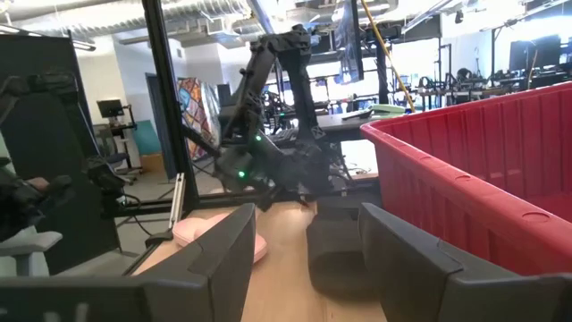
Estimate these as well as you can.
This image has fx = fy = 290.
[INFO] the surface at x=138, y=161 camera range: 5459 millimetres
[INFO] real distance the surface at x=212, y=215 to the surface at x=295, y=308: 422 millimetres
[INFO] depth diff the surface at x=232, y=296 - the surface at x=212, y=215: -673 millimetres
